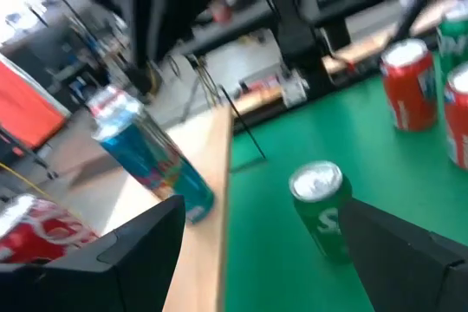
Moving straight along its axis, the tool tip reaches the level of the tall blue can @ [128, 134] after 15 centimeters.
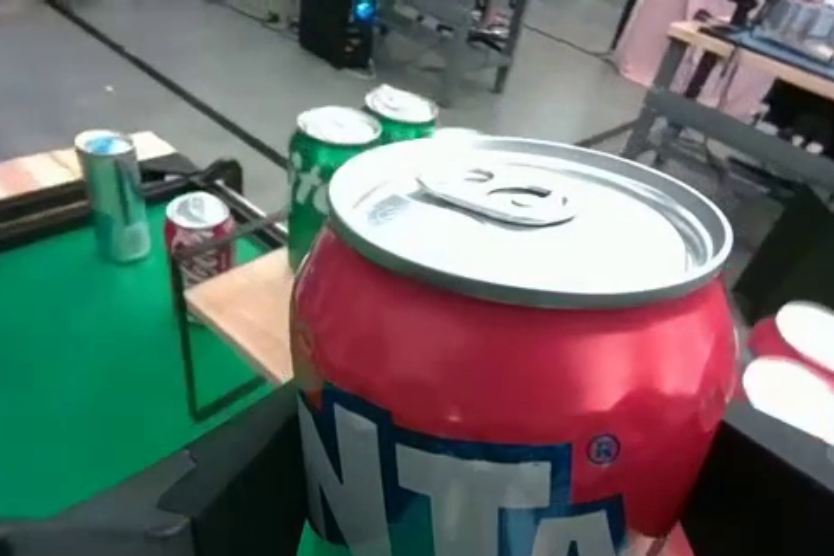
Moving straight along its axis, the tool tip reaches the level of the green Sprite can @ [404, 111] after 35 centimeters.
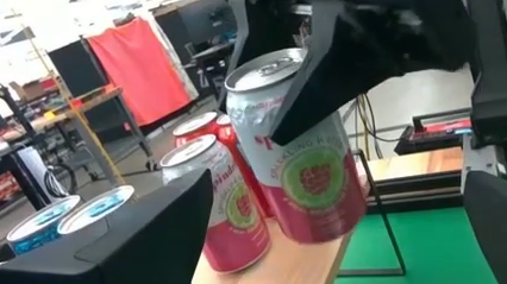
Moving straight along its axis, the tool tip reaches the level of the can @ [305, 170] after 12 centimeters.
